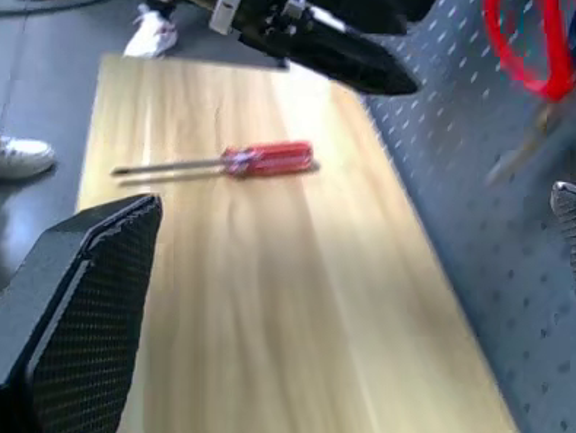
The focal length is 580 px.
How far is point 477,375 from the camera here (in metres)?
0.408

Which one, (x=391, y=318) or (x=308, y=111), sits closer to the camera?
(x=391, y=318)

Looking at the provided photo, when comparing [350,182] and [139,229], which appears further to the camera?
[350,182]

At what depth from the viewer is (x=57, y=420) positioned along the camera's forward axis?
6.7cm

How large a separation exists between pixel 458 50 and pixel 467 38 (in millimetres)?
16

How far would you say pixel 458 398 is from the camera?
1.285 feet

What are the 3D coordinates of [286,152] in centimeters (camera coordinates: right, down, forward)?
(-0.1, -5.9, 52.3)

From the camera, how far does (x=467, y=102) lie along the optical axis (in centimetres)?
45.7

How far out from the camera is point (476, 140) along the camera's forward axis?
0.447 metres

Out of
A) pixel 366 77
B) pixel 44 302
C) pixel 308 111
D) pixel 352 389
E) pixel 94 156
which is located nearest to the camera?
pixel 44 302

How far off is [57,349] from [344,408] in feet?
1.077

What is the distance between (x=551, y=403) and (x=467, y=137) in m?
0.206

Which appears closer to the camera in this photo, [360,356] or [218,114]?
[360,356]

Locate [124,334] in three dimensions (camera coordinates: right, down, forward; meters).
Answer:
(-0.024, 0.018, 0.088)

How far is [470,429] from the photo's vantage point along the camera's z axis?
0.377m

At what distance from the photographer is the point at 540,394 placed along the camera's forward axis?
0.386 meters

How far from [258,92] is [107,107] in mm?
164

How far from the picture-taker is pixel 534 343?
0.390 meters

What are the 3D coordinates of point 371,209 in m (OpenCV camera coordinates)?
(0.075, -0.007, 0.518)

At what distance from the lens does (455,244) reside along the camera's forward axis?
0.480 m

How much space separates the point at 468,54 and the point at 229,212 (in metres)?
0.233

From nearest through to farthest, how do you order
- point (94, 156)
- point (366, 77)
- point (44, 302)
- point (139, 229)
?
point (44, 302) → point (139, 229) → point (366, 77) → point (94, 156)

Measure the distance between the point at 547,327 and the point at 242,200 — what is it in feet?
0.827
